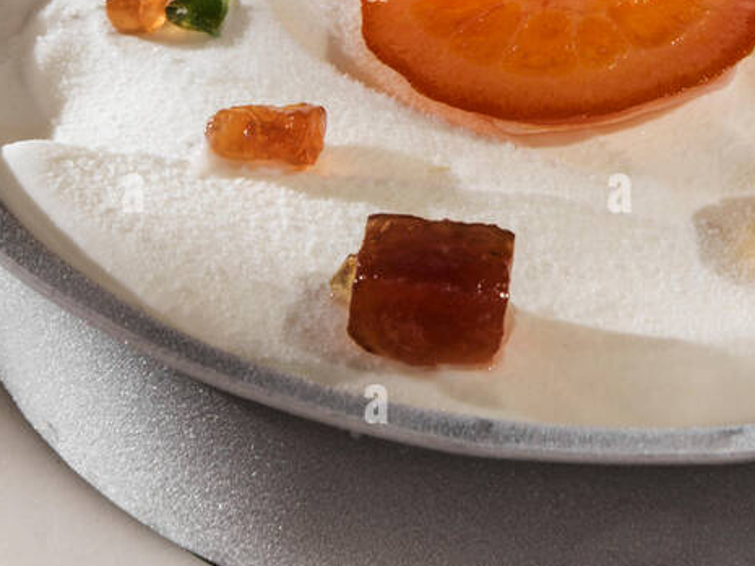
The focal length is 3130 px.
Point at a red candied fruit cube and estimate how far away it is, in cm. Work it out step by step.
Position in the image: (431, 289)
Opposite edges: (353, 292), (507, 289)
Size in the image = √((507 - 353)² + (292 - 289)²) = 154 px
Actual size ≈ 2.1 cm
Distance = focal length × actual size / size in the image = 3130 × 2.1 / 154 = 42.7 cm
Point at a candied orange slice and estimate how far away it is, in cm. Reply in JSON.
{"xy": [560, 0], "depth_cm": 50.5}
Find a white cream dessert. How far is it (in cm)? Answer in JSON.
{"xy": [577, 200], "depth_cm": 47.0}
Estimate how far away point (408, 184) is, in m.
0.473
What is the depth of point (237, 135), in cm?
47.2
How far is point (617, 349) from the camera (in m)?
0.442
